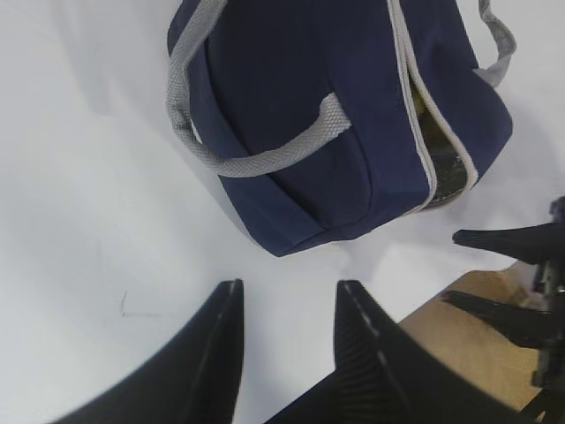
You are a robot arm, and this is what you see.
- Once the photo is flipped left to right, which side of the frame holds the zipper @ (397,28), left or right?
- Left
- From the camera's perspective, should a hand pushing the zipper @ (397,28) sideways toward the gripper start on its left or right side?
- Right
